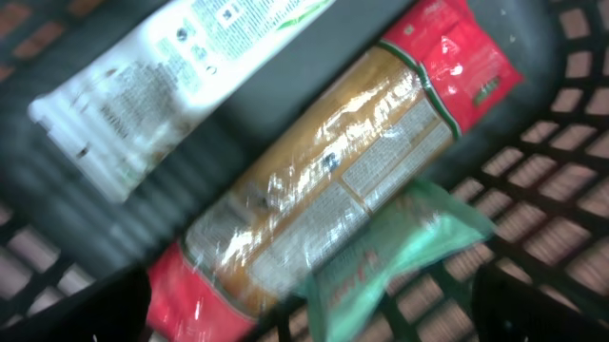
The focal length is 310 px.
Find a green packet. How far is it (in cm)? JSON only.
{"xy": [425, 226], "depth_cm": 17.2}
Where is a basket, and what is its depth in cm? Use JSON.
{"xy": [529, 176], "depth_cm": 19.6}
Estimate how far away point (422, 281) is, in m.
0.186
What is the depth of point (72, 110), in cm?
18.2
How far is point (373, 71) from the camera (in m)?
0.194
